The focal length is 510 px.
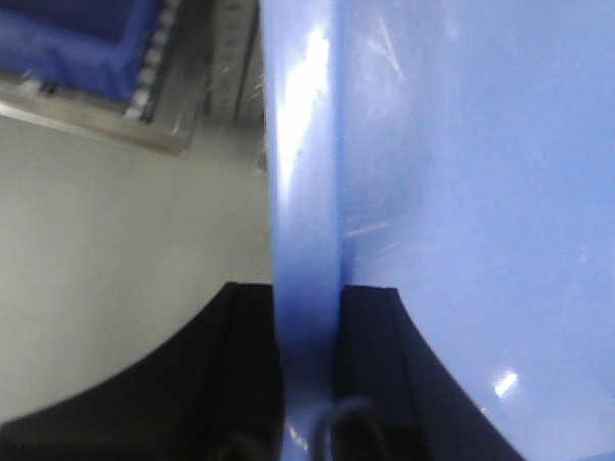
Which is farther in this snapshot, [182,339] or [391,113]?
[391,113]

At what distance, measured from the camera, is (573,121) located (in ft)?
0.553

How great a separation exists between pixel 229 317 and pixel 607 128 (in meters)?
0.145

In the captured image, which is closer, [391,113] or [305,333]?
[305,333]

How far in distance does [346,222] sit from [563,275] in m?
0.083

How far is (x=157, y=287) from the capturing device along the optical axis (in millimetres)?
1089

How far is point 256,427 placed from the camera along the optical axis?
7.4cm

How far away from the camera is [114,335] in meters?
1.010

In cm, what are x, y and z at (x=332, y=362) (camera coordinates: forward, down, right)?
(10.0, 2.6, 0.5)

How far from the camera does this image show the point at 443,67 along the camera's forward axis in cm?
15.4

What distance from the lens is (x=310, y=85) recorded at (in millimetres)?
86

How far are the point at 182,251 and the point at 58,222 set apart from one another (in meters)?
0.259

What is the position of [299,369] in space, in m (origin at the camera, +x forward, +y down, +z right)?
(0.097, 0.026, -0.002)

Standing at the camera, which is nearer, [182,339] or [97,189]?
[182,339]

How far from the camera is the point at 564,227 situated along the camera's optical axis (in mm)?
177

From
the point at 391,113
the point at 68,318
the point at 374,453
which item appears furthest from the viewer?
the point at 68,318

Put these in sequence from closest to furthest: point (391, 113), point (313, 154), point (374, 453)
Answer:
point (374, 453) < point (313, 154) < point (391, 113)

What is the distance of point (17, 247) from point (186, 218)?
1.077ft

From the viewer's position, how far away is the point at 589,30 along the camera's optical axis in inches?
6.26

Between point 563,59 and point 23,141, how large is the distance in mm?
1129

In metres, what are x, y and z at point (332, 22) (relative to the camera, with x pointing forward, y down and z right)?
(0.082, -0.034, 0.004)

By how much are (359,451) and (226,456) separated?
1.8 cm

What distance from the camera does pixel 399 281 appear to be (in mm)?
171
